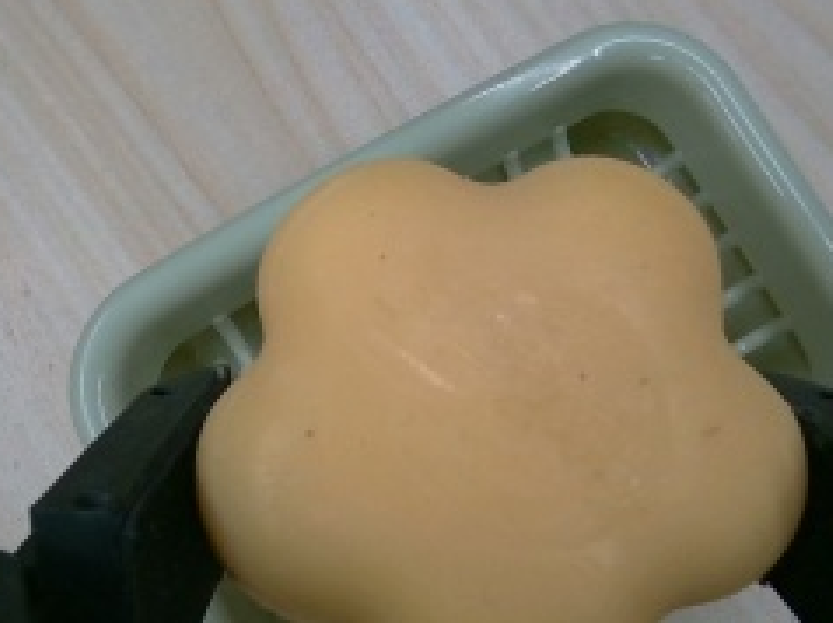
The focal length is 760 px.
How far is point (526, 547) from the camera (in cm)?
6.8
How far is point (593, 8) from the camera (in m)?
0.163
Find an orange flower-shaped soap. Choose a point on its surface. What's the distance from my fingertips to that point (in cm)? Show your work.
Where the fingertips would meet: pixel (475, 414), depth ≈ 11.2 cm
Orange flower-shaped soap: pixel (505, 470), depth ≈ 6.9 cm
Ahead = object depth - fingertip depth = 6.9 - 11.2 = -4.3 cm
Right of the fingertips ≈ -0.1 cm
Down from the fingertips ≈ 0.2 cm
Distance = √(ahead² + right² + down²) = √((-4.3)² + (-0.1)² + 0.2²) = 4.3 cm
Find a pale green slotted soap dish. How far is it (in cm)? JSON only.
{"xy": [631, 96], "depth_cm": 13.0}
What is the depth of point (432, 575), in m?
0.067
